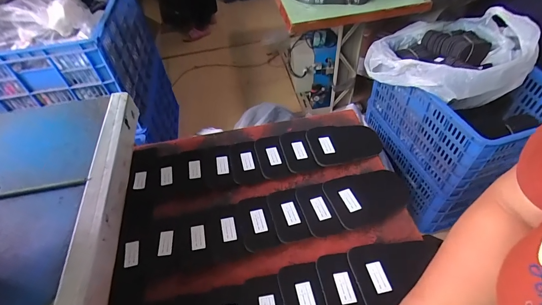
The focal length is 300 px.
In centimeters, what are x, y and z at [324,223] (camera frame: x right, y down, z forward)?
(8.5, 11.2, 47.9)

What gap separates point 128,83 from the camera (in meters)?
1.14

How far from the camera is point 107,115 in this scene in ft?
1.62

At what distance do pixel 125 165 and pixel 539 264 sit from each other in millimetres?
508

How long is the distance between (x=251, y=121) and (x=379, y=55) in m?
0.61

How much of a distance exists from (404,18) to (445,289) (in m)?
1.06

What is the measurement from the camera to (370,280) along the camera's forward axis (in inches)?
16.45

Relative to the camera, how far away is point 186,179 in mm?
554

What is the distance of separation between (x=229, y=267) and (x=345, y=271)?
0.17 meters

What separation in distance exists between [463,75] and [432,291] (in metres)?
0.81

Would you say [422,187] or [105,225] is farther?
[422,187]

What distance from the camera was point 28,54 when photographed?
2.937ft

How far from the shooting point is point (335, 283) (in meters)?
0.42

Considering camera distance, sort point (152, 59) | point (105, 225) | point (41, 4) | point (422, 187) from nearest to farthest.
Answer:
point (105, 225) → point (41, 4) → point (422, 187) → point (152, 59)

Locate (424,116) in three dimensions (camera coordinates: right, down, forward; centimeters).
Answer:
(55.0, -13.0, 108.8)

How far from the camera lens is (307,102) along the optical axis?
5.582 ft

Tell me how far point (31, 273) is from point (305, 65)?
4.637ft

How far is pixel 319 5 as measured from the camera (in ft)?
3.38

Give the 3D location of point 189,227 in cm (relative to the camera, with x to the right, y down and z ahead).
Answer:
(-13.2, 12.1, 49.0)

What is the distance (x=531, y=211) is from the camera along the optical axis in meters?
0.32

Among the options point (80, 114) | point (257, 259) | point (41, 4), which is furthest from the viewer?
point (41, 4)

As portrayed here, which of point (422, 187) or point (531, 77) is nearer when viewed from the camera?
point (531, 77)

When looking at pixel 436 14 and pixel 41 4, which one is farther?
pixel 436 14
